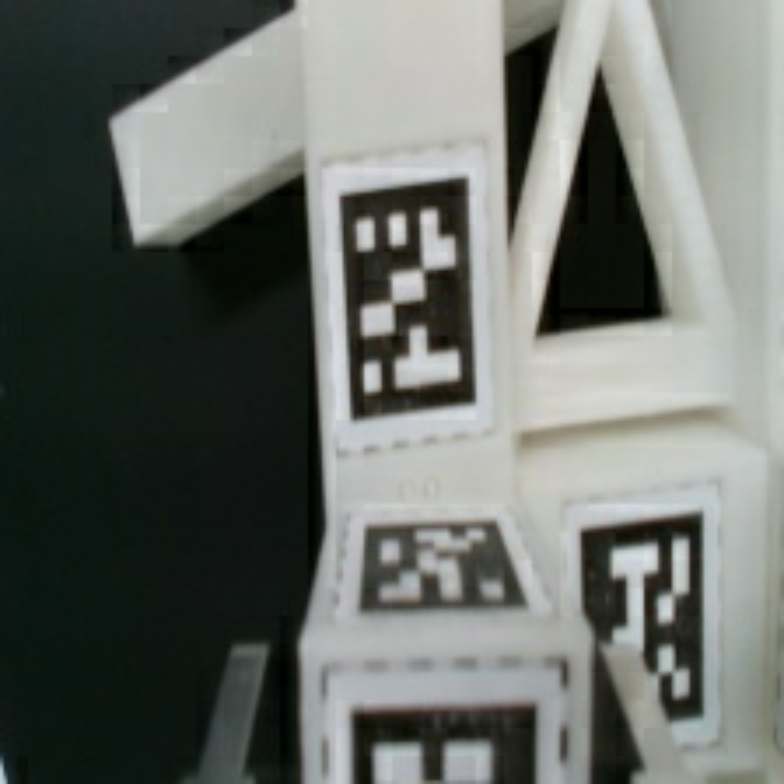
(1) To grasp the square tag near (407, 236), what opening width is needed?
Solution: approximately 2.9 centimeters
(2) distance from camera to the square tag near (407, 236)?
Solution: approximately 10.2 centimeters
